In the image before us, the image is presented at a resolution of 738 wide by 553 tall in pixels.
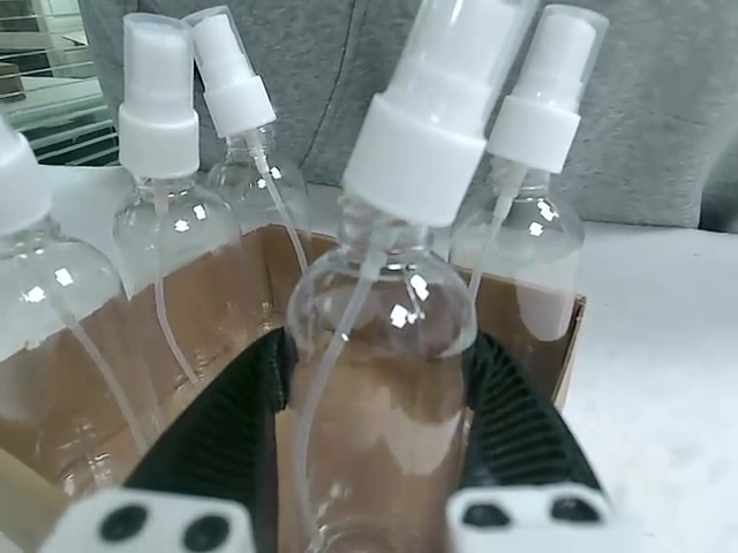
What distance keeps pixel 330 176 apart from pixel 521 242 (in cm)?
24.5

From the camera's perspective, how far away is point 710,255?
342 millimetres

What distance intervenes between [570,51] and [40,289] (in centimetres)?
15.1

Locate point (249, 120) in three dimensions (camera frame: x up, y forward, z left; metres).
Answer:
(0.057, 0.189, 0.047)

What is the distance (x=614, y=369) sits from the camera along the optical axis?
24.7cm

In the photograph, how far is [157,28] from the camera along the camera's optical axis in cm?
13.8

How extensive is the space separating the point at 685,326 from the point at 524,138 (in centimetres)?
19.6

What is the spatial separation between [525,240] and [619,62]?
0.124 meters

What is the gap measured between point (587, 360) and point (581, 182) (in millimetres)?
111

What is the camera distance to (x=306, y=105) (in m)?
0.318

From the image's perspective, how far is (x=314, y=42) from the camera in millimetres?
268

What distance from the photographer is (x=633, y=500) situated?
0.184m

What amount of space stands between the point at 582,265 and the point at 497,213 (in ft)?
0.647

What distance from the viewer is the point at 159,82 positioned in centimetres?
14.2

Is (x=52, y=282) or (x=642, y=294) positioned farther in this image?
(x=642, y=294)

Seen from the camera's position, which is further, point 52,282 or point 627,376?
point 627,376

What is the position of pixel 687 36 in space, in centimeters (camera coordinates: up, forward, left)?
(10.1, 21.8, -12.9)

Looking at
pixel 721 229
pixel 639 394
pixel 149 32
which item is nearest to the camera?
pixel 149 32

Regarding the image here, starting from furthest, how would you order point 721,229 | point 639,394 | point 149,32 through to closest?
point 721,229, point 639,394, point 149,32

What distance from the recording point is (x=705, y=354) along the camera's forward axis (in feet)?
0.847

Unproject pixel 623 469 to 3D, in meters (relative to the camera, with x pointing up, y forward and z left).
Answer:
(-0.072, 0.195, -0.091)

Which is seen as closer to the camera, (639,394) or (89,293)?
(89,293)

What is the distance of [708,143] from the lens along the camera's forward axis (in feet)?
0.890
